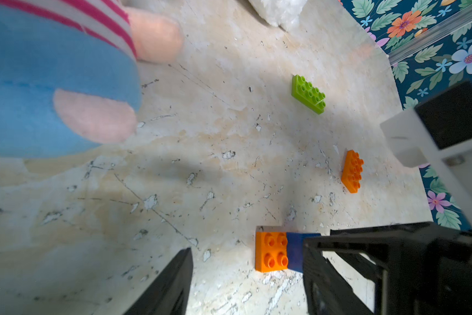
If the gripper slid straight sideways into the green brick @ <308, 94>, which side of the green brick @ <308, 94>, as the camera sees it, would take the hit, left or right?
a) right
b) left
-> b)
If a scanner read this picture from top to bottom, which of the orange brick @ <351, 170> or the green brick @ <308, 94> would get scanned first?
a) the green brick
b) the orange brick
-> a)
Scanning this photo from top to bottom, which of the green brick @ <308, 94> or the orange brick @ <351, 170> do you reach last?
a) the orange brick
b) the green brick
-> a)
